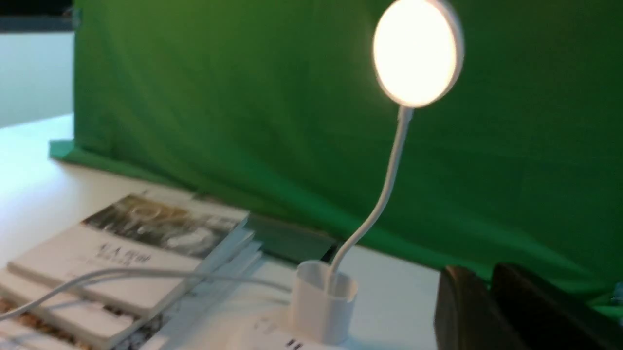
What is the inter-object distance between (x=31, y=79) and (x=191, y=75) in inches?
43.84

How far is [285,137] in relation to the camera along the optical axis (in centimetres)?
70.1

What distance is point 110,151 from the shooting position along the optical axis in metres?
0.841

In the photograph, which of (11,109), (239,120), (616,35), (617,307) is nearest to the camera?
(616,35)

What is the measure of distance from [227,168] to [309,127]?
0.539 ft

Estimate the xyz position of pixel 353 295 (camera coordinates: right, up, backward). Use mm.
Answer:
(42, -114, -434)

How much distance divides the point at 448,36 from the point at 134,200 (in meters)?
0.493

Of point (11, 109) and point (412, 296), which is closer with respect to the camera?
point (412, 296)

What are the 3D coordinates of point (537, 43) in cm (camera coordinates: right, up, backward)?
(27.3, 16.4, -53.4)

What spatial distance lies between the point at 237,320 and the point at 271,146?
302 mm

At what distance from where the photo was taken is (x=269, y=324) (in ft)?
1.504

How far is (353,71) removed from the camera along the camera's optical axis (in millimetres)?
633

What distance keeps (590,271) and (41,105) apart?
1708 millimetres

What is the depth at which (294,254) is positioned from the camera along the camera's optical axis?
0.636 meters

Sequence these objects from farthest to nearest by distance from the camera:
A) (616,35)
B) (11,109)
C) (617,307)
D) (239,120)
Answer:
1. (11,109)
2. (239,120)
3. (617,307)
4. (616,35)

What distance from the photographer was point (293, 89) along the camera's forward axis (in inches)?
26.64

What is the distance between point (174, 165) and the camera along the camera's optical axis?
78.8cm

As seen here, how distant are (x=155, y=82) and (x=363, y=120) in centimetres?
37.9

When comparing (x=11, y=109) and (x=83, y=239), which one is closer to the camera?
(x=83, y=239)

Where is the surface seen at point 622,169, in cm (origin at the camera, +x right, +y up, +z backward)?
(38.3, 1.3, -54.5)

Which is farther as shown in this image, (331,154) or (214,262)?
(331,154)

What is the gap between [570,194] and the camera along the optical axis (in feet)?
1.884

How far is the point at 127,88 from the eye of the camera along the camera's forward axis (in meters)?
0.791
